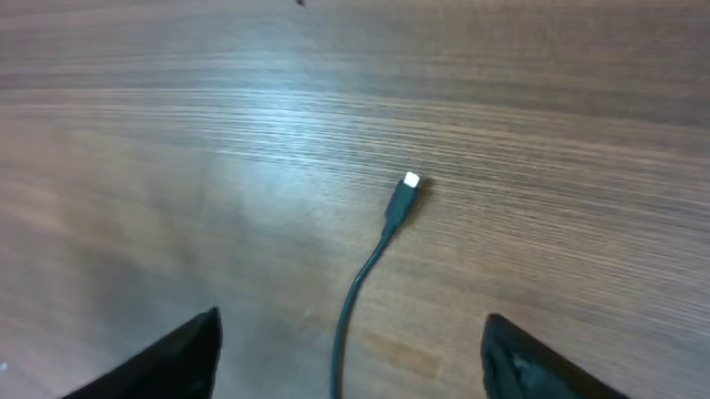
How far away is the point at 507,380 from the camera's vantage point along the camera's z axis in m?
0.080

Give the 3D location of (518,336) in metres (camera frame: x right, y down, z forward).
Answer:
(0.036, 0.030, 0.077)

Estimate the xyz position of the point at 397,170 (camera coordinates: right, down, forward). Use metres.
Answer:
(0.027, -0.017, 0.214)

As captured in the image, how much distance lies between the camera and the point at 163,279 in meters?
0.280

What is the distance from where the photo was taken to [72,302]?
31.8cm

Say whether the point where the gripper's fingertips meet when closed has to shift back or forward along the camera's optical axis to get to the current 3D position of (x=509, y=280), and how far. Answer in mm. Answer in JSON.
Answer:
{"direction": "forward", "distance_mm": 97}

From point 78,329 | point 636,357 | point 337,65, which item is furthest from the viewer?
point 78,329

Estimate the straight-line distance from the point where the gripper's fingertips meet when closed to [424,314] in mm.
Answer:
125

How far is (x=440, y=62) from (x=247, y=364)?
0.235 metres

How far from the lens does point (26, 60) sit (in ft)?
1.123

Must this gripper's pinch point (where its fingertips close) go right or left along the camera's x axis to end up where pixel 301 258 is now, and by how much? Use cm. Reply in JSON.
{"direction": "left", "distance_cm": 3.3}

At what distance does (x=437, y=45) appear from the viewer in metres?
0.205

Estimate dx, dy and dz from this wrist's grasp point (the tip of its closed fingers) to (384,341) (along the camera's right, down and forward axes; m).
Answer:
(0.020, 0.052, 0.122)

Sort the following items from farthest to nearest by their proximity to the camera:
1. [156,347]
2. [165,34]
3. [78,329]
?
[78,329] → [165,34] → [156,347]

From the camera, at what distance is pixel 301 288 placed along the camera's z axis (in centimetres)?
23.6

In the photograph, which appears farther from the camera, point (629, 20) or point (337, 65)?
point (337, 65)

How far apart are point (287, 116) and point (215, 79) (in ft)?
0.226

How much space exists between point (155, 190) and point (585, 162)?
29.1 centimetres

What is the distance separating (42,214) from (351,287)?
31.2cm

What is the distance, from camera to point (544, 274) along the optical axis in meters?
0.186

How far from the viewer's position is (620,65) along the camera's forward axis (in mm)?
174

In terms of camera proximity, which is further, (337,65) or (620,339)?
(337,65)

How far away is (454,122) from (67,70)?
0.345 meters

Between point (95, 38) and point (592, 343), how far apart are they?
1.386 feet

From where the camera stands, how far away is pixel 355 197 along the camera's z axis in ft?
0.732

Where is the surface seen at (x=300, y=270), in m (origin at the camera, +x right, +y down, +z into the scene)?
(-0.034, 0.048, 0.237)
